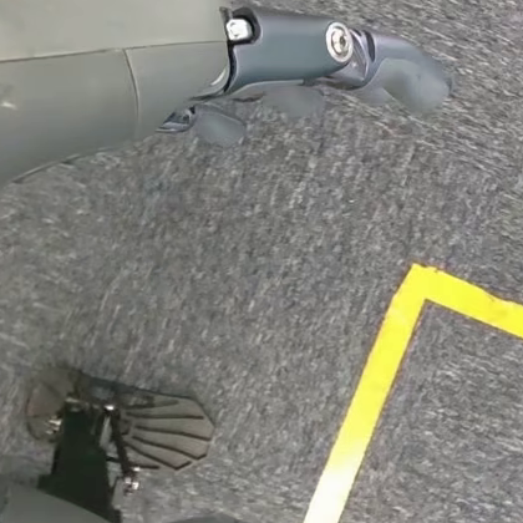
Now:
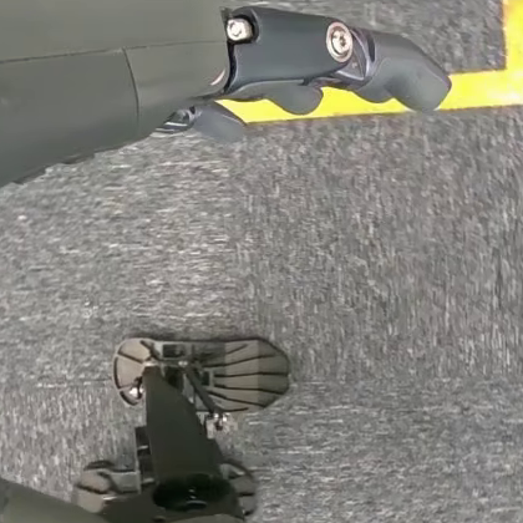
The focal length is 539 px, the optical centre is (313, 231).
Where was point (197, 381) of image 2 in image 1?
[116, 429]
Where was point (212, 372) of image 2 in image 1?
[134, 423]
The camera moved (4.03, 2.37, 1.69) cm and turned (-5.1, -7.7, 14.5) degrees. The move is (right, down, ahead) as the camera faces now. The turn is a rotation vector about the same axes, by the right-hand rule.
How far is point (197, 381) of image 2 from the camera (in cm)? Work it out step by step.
Match in image 1: (116, 429)
Lens distortion: small
Without the rotation = (116, 429) rotated by (5.1, 7.7, -14.5) degrees = (244, 402)
Shift in x = 244 - 197 = 47 px
Pixels from centre = 244 - 313 = -69 px
Depth = (focal length * move right - pixels from centre * move ahead) / shift = (539 * 4.03 - (-69) * 1.69) / 47 = (2172.17 - (-116.61)) / 47 = 2288.78 / 47 = 48.7 cm
